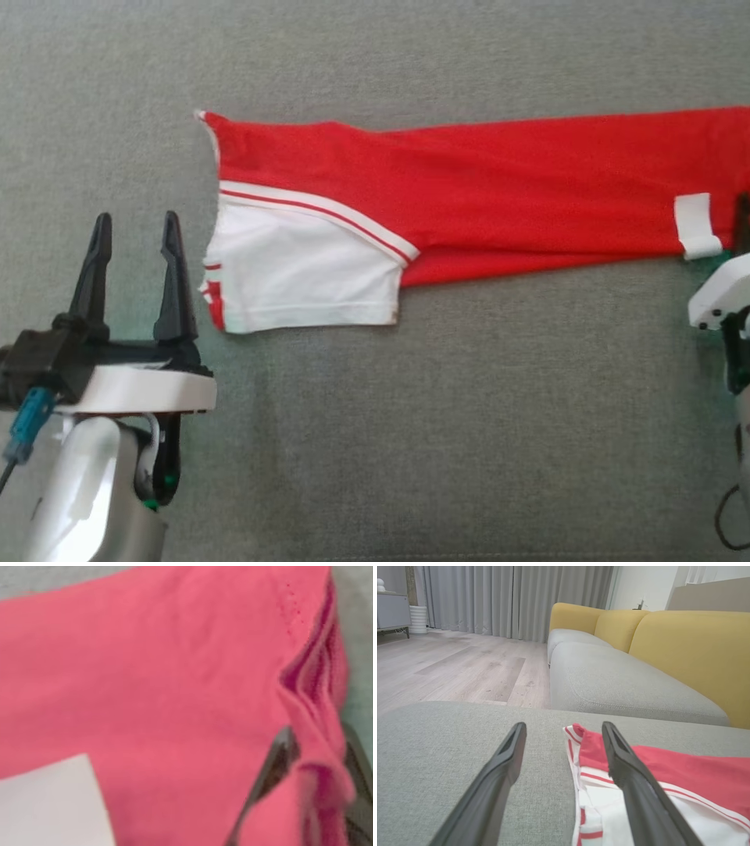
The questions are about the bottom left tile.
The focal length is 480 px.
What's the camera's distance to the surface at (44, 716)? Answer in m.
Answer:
The camera is 0.130 meters from the surface at (44, 716).
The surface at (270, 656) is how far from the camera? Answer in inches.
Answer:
Its depth is about 4.6 inches.
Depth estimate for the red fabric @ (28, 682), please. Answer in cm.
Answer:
Depth: 13.8 centimeters.
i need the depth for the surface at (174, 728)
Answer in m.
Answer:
I'd say 0.117 meters.
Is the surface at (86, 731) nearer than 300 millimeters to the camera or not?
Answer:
Yes.
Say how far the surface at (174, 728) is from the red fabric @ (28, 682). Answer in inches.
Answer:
Around 1.7 inches.
